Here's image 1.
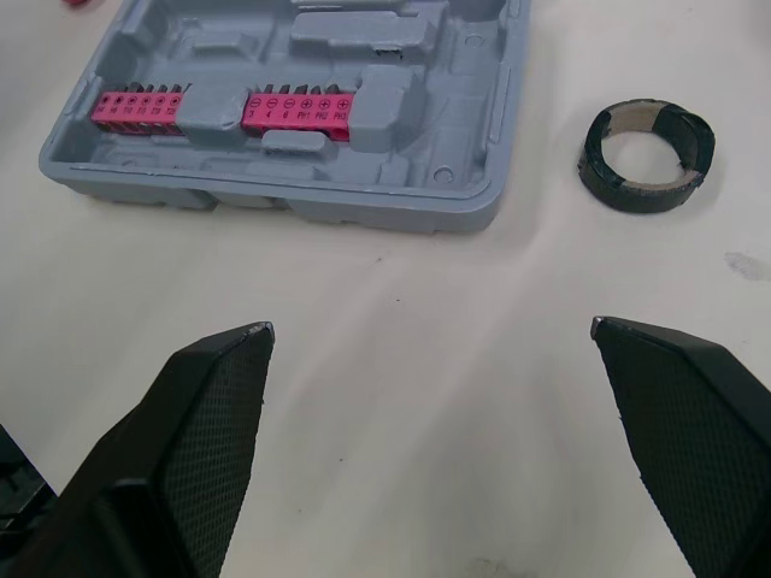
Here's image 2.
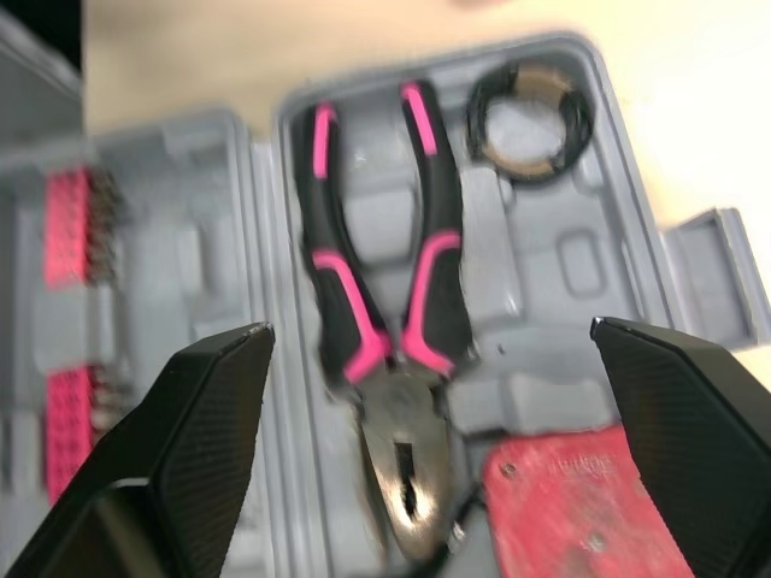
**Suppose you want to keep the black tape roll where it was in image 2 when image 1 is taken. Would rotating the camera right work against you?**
No.

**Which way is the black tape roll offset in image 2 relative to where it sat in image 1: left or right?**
Left.

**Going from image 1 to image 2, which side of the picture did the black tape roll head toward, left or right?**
Left.

